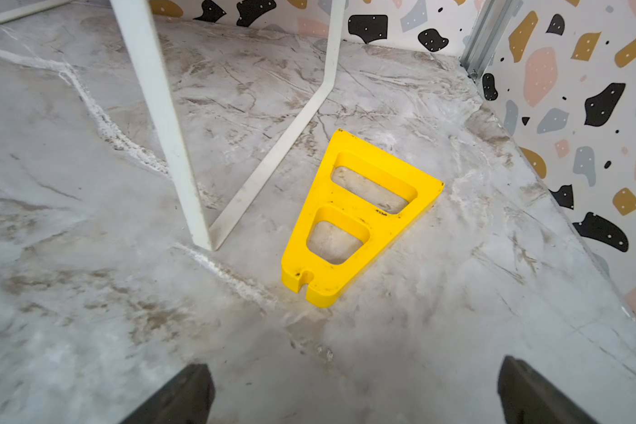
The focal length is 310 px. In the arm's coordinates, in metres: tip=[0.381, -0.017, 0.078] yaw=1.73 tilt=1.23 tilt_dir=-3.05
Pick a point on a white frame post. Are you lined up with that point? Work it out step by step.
White frame post: at (140, 50)
Where the gripper would land, going straight down: (332, 420)
Offset right in the picture ≈ -0.080 m
Offset up in the picture ≈ 0.070 m
Picture right, in the arm's axes = (cos(yaw), sin(yaw)) = (cos(1.73), sin(1.73)) = (-0.159, 0.987)
Picture up, in the arm's axes = (-sin(yaw), cos(yaw)) = (-0.987, -0.159)
Move = offset right * picture right + offset up * picture up = -0.080 * (-0.159, 0.987) + 0.070 * (-0.987, -0.159) = (-0.056, -0.090) m
Goal = tip + move = (0.381, -0.017) + (-0.056, -0.090) = (0.325, -0.107) m
Distance to move = sqrt((-0.056)^2 + (-0.090)^2) = 0.106 m
Lined up (within 0.02 m)? 0.106 >= 0.02, so no
